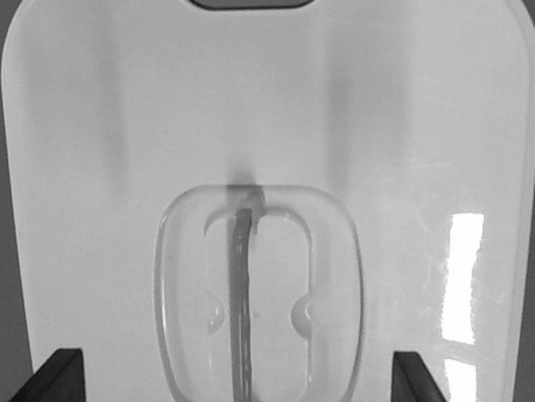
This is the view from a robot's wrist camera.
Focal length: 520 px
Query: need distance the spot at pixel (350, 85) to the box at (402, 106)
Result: approximately 2.3cm
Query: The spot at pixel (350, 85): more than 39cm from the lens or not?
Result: no
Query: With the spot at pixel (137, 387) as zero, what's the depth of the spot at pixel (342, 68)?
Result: approximately -5.5cm
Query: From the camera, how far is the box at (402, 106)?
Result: approximately 21.3cm
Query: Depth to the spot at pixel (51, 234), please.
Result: approximately 24.6cm
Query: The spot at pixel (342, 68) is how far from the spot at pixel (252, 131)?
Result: approximately 4.6cm
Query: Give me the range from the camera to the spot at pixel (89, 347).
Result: approximately 26.1cm
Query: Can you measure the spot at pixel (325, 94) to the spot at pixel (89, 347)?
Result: approximately 16.8cm
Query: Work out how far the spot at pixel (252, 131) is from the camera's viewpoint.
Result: approximately 22.3cm
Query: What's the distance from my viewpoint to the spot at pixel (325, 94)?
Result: approximately 21.5cm
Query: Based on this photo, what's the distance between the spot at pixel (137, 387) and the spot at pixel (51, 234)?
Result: approximately 8.8cm
